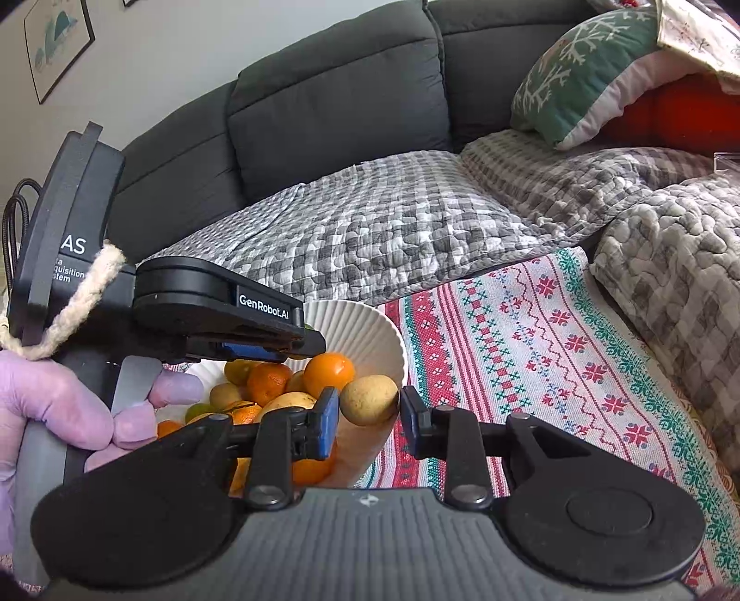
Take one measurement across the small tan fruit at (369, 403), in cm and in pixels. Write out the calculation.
Actual size ≈ 2.0 cm
Edge pixels: (366, 376), (372, 424)
Size in pixels = √((372 - 366)² + (424 - 376)²) = 48 px
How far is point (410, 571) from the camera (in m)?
0.039
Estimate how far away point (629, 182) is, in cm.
22.6
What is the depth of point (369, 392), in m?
0.133
